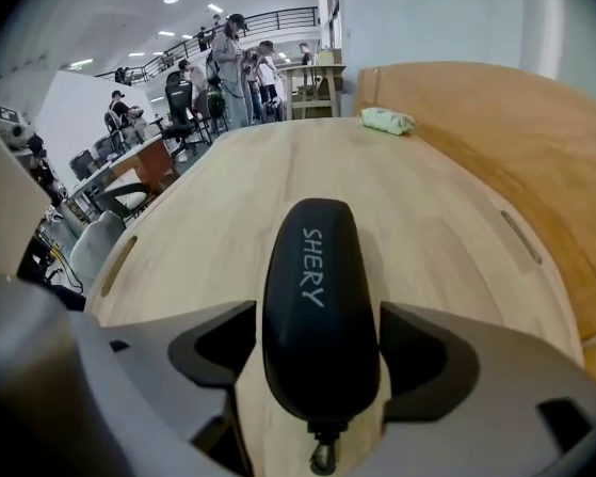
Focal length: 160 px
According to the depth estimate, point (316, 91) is 54.9 in from the camera.
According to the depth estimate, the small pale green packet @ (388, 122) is 14.1 in from the camera.
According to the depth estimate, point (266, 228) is 8.0 in from the camera.
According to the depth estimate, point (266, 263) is 6.8 in from the camera.
